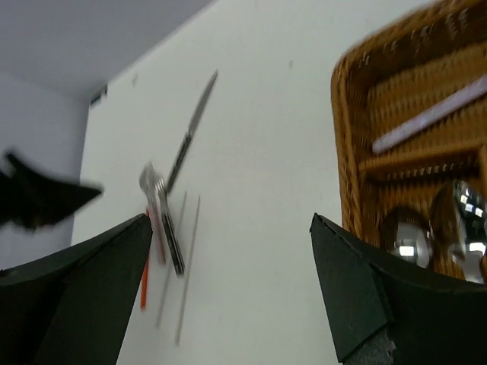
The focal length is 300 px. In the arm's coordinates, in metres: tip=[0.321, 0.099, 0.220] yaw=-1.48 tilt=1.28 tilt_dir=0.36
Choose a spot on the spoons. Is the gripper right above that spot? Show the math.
Spoons: at (403, 236)
Going straight down, the gripper lands at: (373, 249)
Gap right in the image ≈ 0.033 m
Gap up in the image ≈ 0.009 m
Image right, in the arm's axes = (cos(yaw), sin(yaw)) = (cos(-1.48), sin(-1.48)) = (0.091, -0.996)
Image up, in the arm's axes = (-sin(yaw), cos(yaw)) = (0.996, 0.091)
Move = gap right * image right + gap up * image up = 0.033 * (0.091, -0.996) + 0.009 * (0.996, 0.091) = (0.012, -0.032) m
Target = tip + move = (0.321, 0.099) + (0.012, -0.032) = (0.333, 0.067) m
Distance to move = sqrt(0.012^2 + (-0.032)^2) = 0.034 m
Lined up (within 0.02 m)? 0.034 >= 0.02, so no
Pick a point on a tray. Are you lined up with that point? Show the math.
Tray: at (347, 153)
Going straight down, the gripper lands at: (373, 249)
Gap right in the image ≈ 0.007 m, after correcting for the viewing angle (in raw pixels, the point is left of the landing spot)
Gap up in the image ≈ 0.083 m
Image right, in the arm's axes = (cos(yaw), sin(yaw)) = (cos(-1.48), sin(-1.48)) = (0.091, -0.996)
Image up, in the arm's axes = (-sin(yaw), cos(yaw)) = (0.996, 0.091)
Move = gap right * image right + gap up * image up = 0.007 * (0.091, -0.996) + 0.083 * (0.996, 0.091) = (0.083, 0.001) m
Target = tip + move = (0.321, 0.099) + (0.083, 0.001) = (0.404, 0.100) m
Distance to move = sqrt(0.083^2 + 0.001^2) = 0.083 m
Lined up (within 0.02 m)? 0.083 >= 0.02, so no
